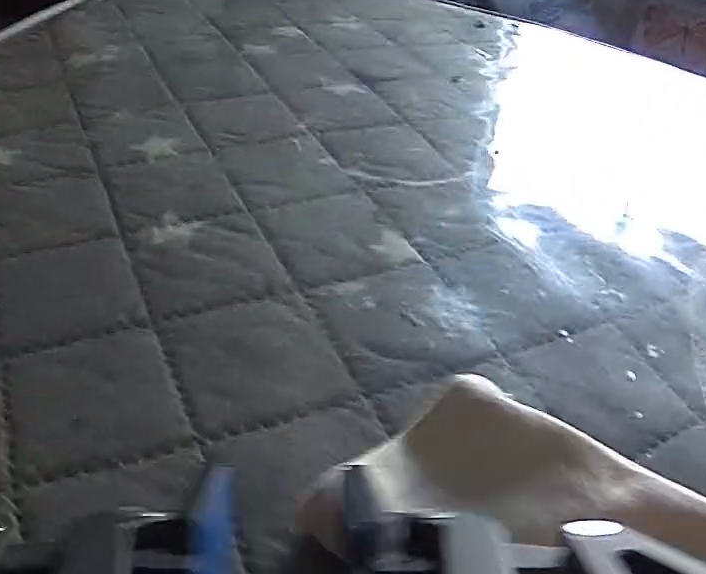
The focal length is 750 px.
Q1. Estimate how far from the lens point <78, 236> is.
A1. Estimated at 27.6 cm.

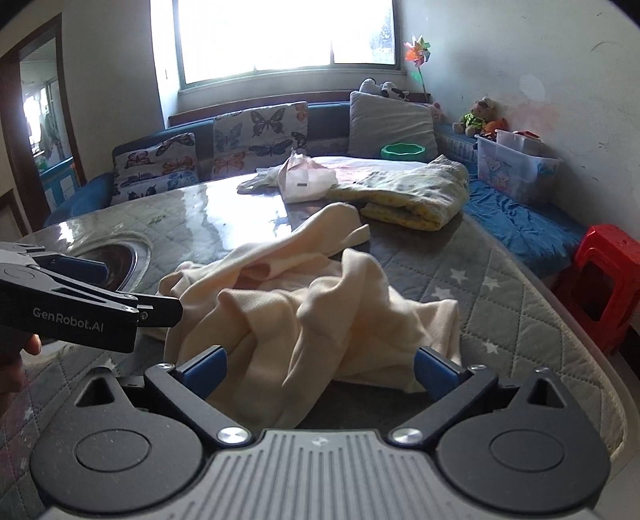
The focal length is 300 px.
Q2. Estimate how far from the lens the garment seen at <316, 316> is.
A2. Estimated at 15.5 cm.

